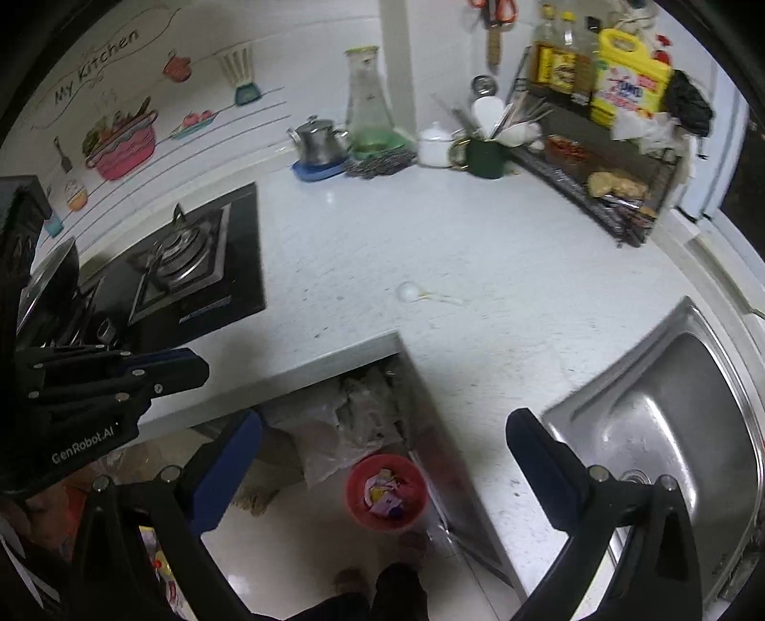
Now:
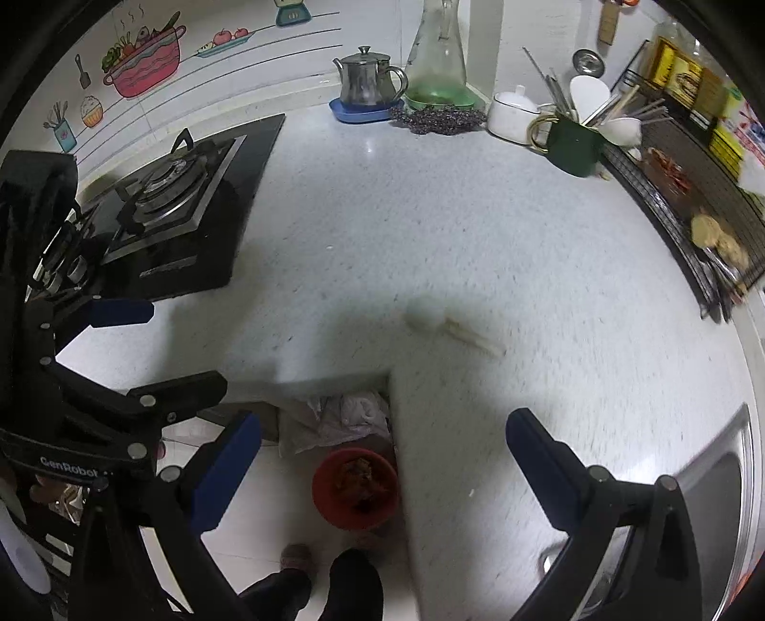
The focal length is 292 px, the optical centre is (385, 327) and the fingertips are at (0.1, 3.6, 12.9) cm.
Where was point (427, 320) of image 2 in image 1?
[414, 296]
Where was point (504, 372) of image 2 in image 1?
[481, 316]
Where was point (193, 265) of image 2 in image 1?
[230, 303]
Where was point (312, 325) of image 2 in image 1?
[337, 317]
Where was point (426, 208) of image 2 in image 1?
[389, 230]
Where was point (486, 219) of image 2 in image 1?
[434, 227]
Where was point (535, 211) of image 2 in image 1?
[468, 213]
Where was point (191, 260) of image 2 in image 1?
[227, 299]
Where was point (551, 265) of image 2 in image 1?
[490, 244]
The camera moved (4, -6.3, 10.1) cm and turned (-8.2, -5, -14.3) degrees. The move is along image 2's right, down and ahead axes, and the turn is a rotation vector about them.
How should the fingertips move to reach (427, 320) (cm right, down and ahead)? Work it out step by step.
Same point in image 1: (414, 296)
Lens distortion: small
With the camera's turn undone = (414, 296) rotated by (8.2, 5, 14.3) degrees = (453, 264)
Shift in y = 264 - 320 = -56 px
Pixels from centre = 264 - 327 = -63 px
Depth = (focal length * move down - pixels from centre * move ahead) / shift = (292 * (-6.3) - (-63) * 10.1) / (-56) = (-1839.6 - (-636.3)) / (-56) = -1203.3 / (-56) = 21.5 cm
Right of the camera = (x - centre x) * depth / focal length = (427 - 385) * 21.5 / 292 = 3.1 cm
Down from the camera = (y - centre y) * depth / focal length = (320 - 327) * 21.5 / 292 = -0.5 cm
Offset = (right, down, depth) - fingertips = (3.1, -0.5, 21.5) - (0.1, 3.6, 12.9) = (3.0, -4.1, 8.6) cm
If I closed now, would that point be between the fingertips? no
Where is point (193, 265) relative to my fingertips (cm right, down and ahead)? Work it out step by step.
Same point in image 1: (230, 303)
Lens distortion: too large to triangulate
Estimated depth ~ 24.2 cm
Right of the camera ~ -19.2 cm
Down from the camera ~ -6.2 cm
Offset = (right, down, depth) - fingertips = (-19.2, -6.2, 24.2) - (0.1, 3.6, 12.9) = (-19.3, -9.8, 11.3) cm
If I closed now, would that point be between the fingertips? no
